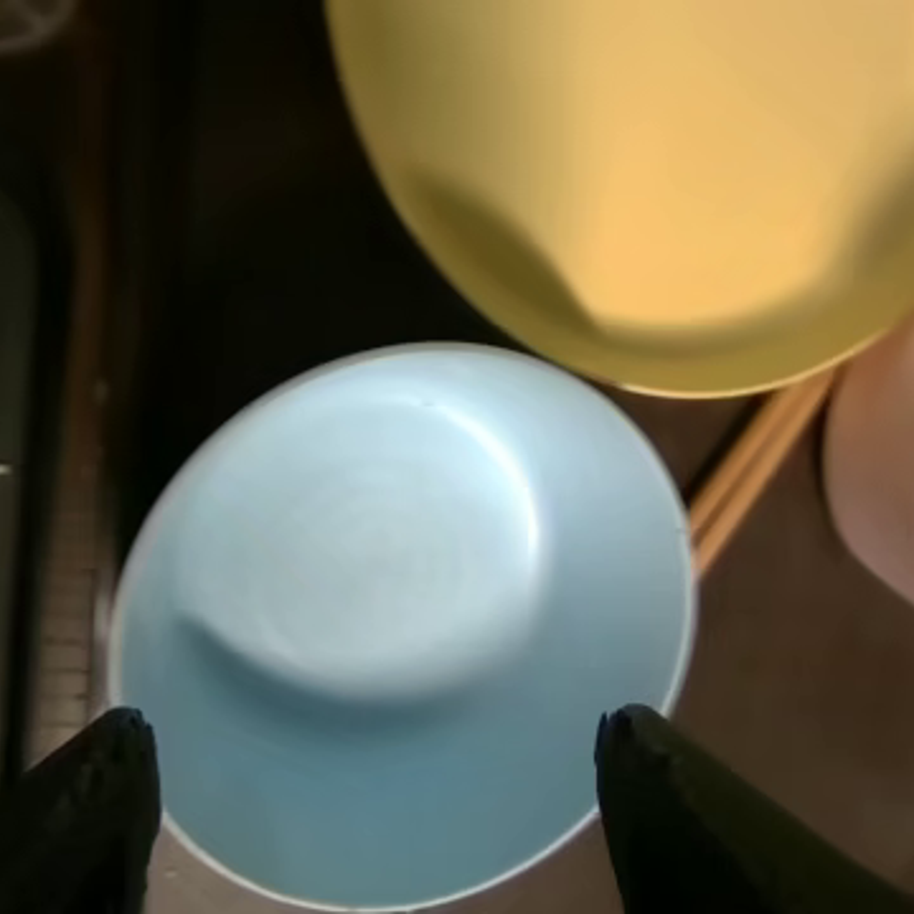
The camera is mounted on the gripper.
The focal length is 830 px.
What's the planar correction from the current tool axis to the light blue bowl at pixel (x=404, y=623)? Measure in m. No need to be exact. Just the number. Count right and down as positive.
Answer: [0.01, 0.06]
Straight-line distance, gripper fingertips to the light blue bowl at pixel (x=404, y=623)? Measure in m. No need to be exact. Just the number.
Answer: 0.11
